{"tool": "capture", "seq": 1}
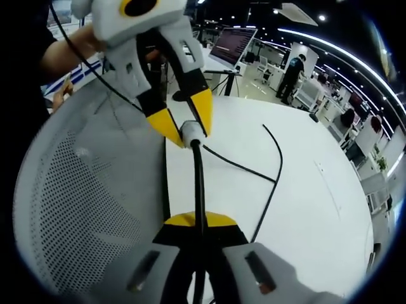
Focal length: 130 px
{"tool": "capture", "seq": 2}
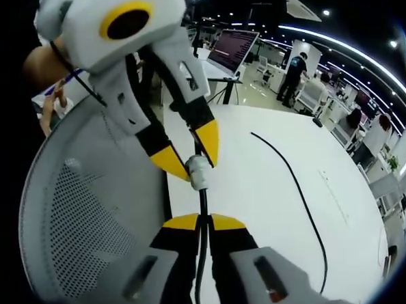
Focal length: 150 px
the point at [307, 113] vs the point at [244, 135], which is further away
The point at [307, 113]
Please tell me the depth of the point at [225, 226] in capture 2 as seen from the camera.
8.8 cm
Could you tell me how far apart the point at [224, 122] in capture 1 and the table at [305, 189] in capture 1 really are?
37.2 cm
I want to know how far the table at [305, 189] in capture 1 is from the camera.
32.6 cm
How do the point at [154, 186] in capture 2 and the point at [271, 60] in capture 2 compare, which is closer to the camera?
The point at [154, 186] in capture 2
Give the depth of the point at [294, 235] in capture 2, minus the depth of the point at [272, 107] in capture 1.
-40.1 cm
